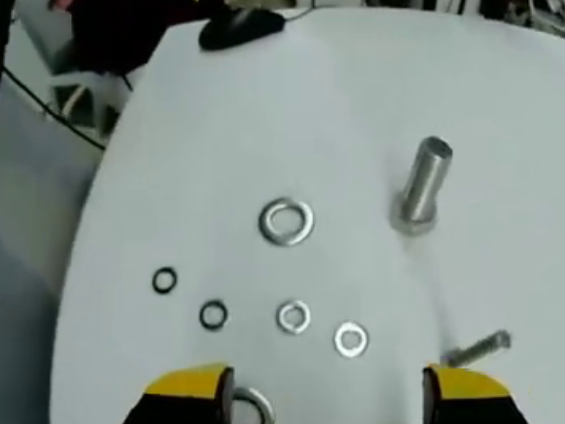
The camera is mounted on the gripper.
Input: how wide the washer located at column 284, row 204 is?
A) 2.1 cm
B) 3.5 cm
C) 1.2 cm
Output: B
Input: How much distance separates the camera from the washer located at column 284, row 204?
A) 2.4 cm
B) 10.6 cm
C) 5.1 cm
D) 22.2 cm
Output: D
